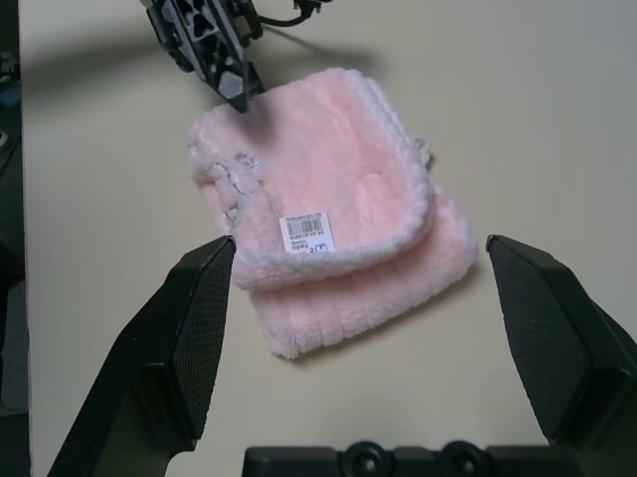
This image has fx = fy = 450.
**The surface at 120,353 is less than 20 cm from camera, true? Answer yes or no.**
yes

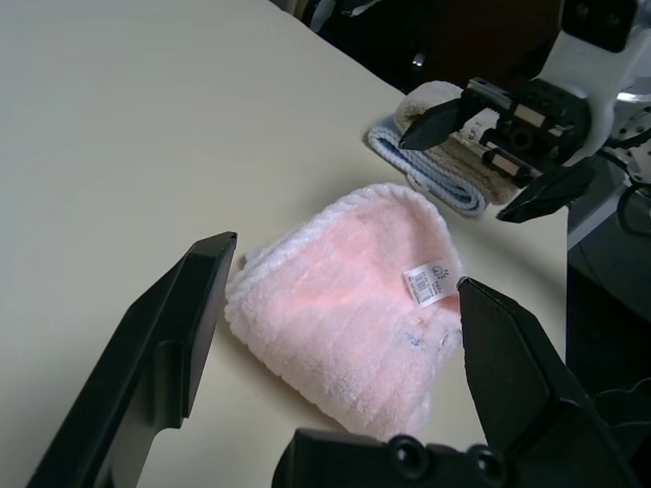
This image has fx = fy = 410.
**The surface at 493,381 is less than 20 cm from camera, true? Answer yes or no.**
yes

